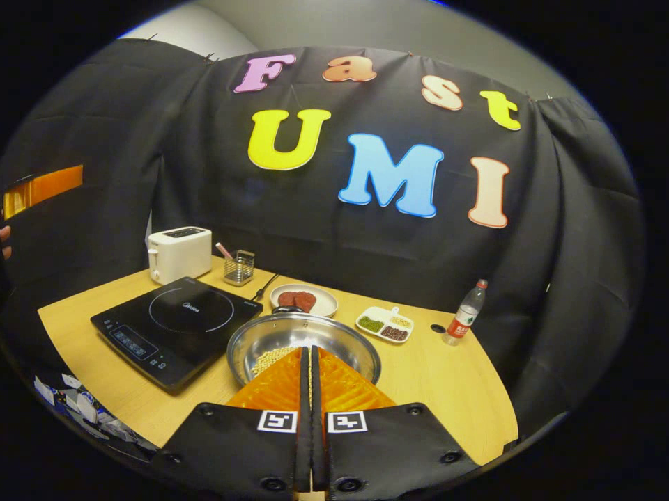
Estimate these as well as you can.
What depth would a depth sensor at the camera report for the round plate at (325, 303) in cm?
69.5

Could you check which is nearer to the camera, the plastic bottle at (465, 313) or the pot at (323, 333)?
pot

How much extra distance from the camera does the point at (350, 205) have compared with the point at (366, 331) in cm?
23.4

